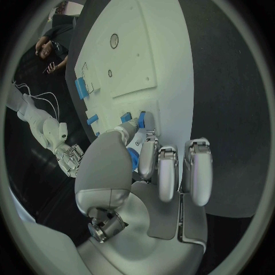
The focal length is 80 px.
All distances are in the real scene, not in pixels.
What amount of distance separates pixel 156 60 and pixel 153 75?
0.02 metres

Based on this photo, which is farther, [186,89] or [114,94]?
[114,94]

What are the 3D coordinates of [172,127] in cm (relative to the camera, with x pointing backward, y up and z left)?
(-12.1, 1.4, -5.5)

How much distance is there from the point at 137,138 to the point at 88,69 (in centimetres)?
19.0

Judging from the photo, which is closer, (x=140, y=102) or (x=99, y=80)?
(x=140, y=102)

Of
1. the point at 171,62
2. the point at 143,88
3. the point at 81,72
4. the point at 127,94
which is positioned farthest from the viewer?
the point at 81,72

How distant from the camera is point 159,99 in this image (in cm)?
11.1

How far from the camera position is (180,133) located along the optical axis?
0.385 feet

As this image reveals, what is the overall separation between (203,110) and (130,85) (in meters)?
0.12

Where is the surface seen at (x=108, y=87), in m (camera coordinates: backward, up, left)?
(-0.150, 0.090, 0.069)

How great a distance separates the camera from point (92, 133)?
16.48 inches

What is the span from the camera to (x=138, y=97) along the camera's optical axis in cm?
12.9

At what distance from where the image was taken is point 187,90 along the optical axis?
3.26 inches

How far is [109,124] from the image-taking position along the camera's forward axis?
0.766 ft

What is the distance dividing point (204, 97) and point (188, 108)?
2.6 centimetres

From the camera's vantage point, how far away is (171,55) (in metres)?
0.07

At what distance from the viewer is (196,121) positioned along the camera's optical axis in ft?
0.31
